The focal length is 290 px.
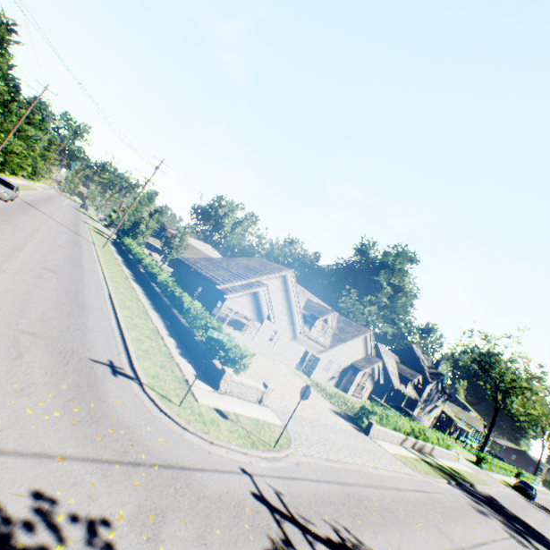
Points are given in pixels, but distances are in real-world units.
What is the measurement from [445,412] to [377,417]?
53593 millimetres

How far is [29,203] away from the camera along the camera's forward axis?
32.4 m

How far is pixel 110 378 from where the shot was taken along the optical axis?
26.6ft

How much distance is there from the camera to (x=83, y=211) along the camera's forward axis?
77.1m

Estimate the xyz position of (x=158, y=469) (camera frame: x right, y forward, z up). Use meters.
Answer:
(-2.40, 5.94, -4.03)

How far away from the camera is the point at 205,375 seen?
12397 mm

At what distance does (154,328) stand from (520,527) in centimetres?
2767

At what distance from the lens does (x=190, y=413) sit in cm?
865

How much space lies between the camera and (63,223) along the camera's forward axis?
3263cm

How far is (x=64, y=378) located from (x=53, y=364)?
64 cm

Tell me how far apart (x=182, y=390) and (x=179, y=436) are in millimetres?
2524

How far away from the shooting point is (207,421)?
345 inches

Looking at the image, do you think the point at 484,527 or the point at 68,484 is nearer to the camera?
the point at 68,484

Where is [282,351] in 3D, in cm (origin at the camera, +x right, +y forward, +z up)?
(67, 2704, -726)

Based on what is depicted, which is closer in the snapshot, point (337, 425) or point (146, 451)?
point (146, 451)

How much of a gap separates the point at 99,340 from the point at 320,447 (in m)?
9.84

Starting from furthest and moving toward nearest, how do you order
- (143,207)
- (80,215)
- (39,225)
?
(143,207)
(80,215)
(39,225)

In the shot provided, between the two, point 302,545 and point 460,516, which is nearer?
point 302,545

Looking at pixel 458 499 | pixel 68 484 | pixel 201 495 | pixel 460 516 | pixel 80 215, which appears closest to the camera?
pixel 68 484

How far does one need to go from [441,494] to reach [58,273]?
23.9m

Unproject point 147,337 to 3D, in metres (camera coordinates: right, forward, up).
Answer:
(-5.67, 12.66, -2.78)

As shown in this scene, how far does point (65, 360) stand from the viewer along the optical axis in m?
7.70

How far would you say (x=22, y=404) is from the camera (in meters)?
5.51
